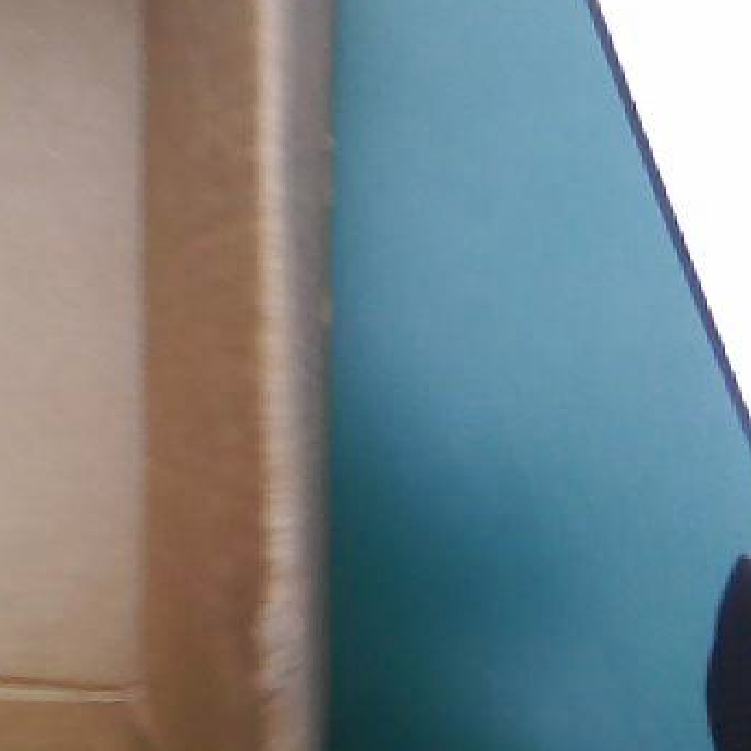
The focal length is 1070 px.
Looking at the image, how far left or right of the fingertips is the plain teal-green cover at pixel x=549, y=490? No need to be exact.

0.05 metres to the right.

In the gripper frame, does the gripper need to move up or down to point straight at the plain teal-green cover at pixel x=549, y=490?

Down.

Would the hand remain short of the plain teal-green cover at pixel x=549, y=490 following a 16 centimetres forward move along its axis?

No.

